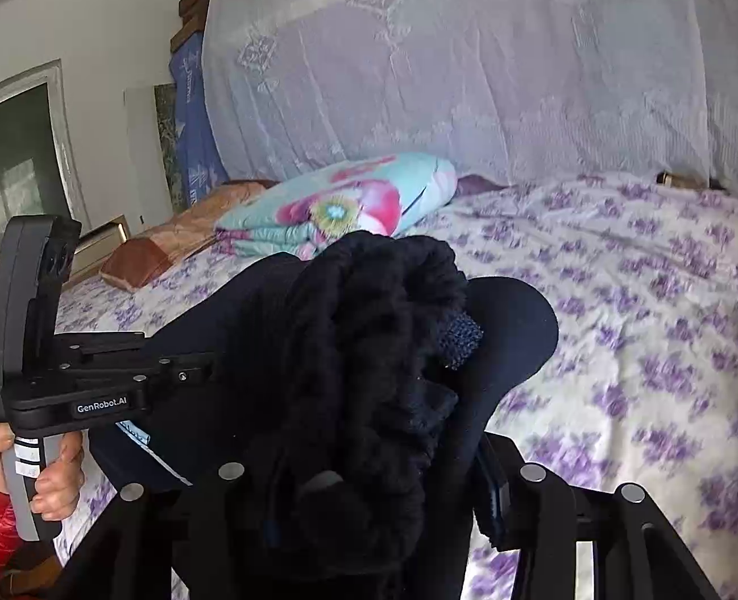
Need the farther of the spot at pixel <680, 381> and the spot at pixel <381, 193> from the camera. The spot at pixel <381, 193>
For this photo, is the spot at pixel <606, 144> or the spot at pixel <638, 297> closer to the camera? The spot at pixel <638, 297>
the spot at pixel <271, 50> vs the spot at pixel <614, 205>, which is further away The spot at pixel <271, 50>
